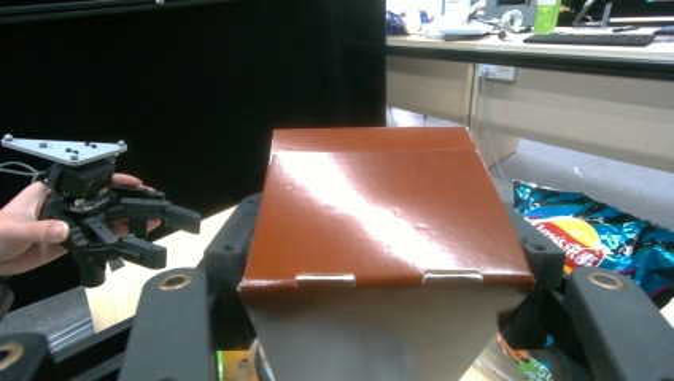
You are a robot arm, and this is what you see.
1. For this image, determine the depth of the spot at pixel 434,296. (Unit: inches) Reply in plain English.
The spot at pixel 434,296 sits 2.5 in from the camera.
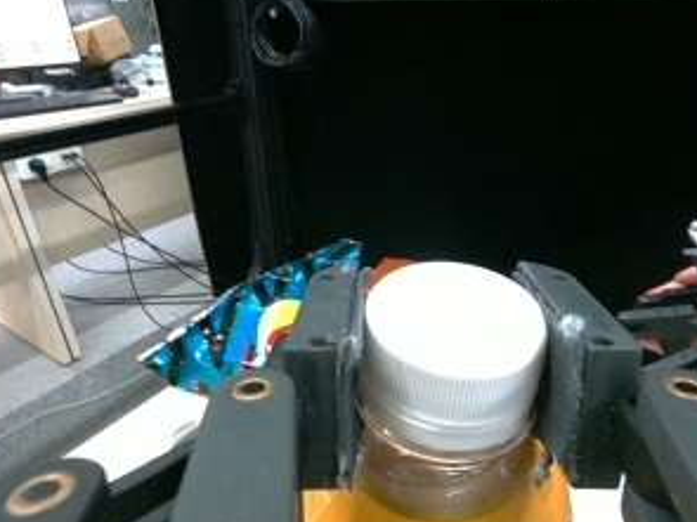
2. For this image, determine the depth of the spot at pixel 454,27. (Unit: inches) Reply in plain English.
The spot at pixel 454,27 sits 41.9 in from the camera.
